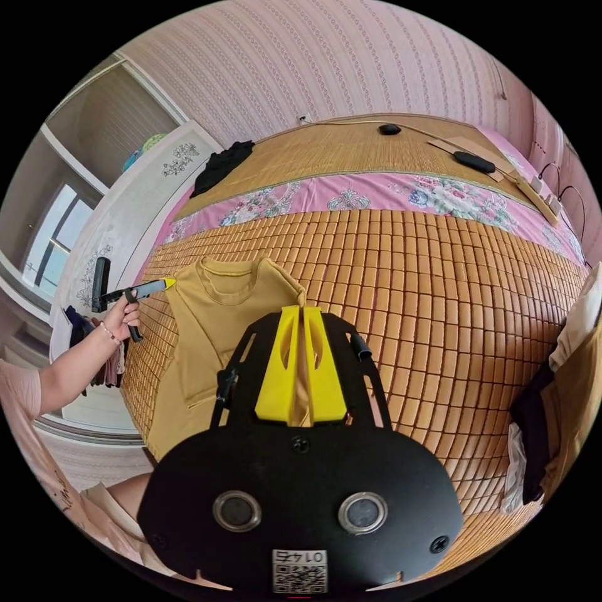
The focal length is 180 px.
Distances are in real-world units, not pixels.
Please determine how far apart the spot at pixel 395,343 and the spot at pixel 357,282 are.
about 4.5 in
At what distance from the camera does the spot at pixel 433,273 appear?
about 9.3 in
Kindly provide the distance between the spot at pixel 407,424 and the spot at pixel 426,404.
about 1.4 in
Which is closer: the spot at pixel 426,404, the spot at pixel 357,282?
the spot at pixel 426,404
